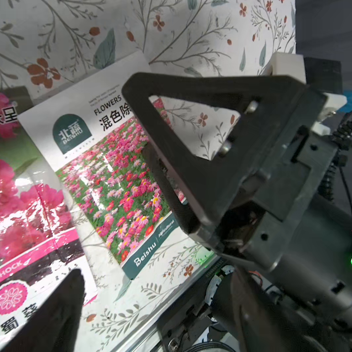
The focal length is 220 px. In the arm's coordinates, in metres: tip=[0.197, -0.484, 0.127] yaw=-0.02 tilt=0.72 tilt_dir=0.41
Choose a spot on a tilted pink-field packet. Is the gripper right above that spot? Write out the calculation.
Tilted pink-field packet: at (110, 178)
Where the gripper would land: (70, 201)
Offset right in the image ≈ 0.035 m
Offset up in the image ≈ 0.012 m
Image right, in the arm's axes = (cos(yaw), sin(yaw)) = (cos(-0.02), sin(-0.02)) = (1.000, -0.020)
Image up, in the arm's axes = (-sin(yaw), cos(yaw)) = (0.020, 1.000)
Move = offset right · image right + offset up · image up = 0.035 · (1.000, -0.020) + 0.012 · (0.020, 1.000) = (0.035, 0.011) m
Target = tip + move = (0.197, -0.484) + (0.035, 0.011) = (0.232, -0.473) m
Distance to move = √(0.035² + 0.011²) = 0.037 m
Lined up (within 0.02 m)? 0.037 ≥ 0.02, so no
